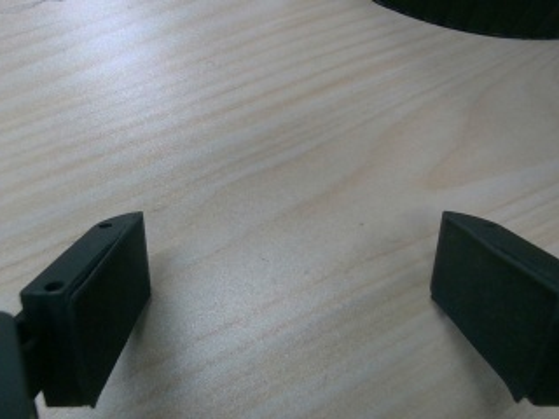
What is the depth value of the spot at pixel (341, 135)? No need to be exact. Tell me briefly.
Answer:
About 13 centimetres from the camera.
Which one is more in the foreground, the spot at pixel (207, 316) or the spot at pixel (455, 196)? Answer in a sentence.
Answer:
I'd say the spot at pixel (207, 316).
Camera distance of the spot at pixel (165, 376)? No need to be exact. Tell me briefly.
Answer:
Estimated at 9 centimetres.
depth from camera for the spot at pixel (472, 264)
No need to be exact. Answer in a sentence.
Answer:
I'd say 8 centimetres.
How far from the camera would you say the spot at pixel (364, 84) is? No need to be exact. Answer in a sentence.
Answer:
The camera is 14 centimetres from the spot at pixel (364, 84).
Give me the range from the camera to the spot at pixel (16, 89). No need to be exact. Answer in a sentence.
Answer:
The camera is 14 centimetres from the spot at pixel (16, 89).
